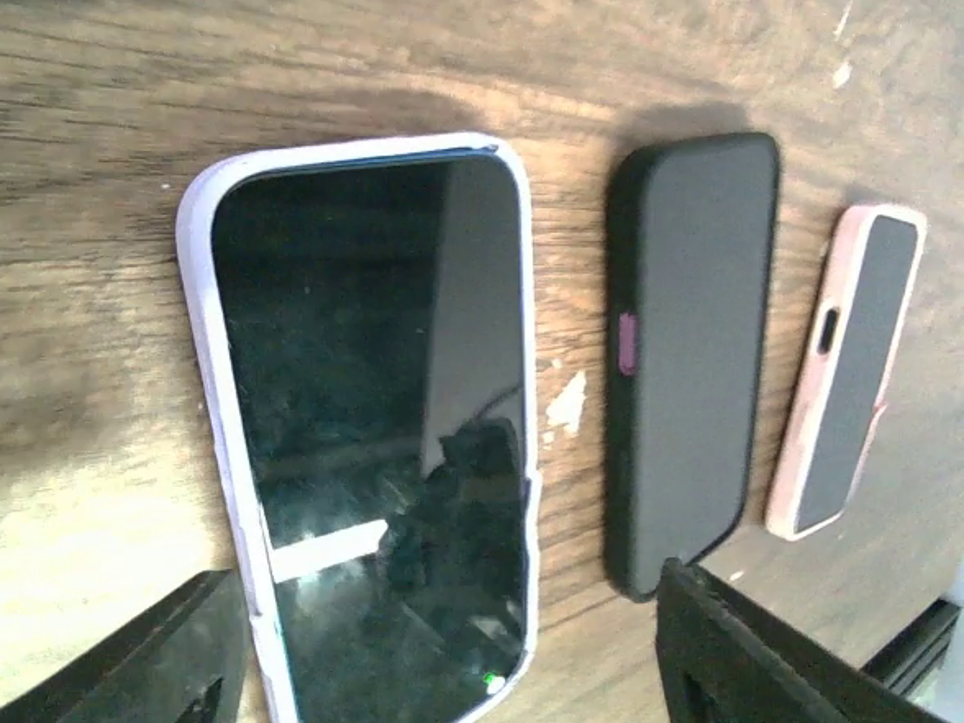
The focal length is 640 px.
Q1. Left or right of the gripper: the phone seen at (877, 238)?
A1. right

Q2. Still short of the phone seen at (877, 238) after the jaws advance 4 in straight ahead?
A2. yes

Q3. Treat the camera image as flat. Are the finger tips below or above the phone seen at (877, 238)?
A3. below

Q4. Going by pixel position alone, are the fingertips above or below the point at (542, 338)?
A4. below

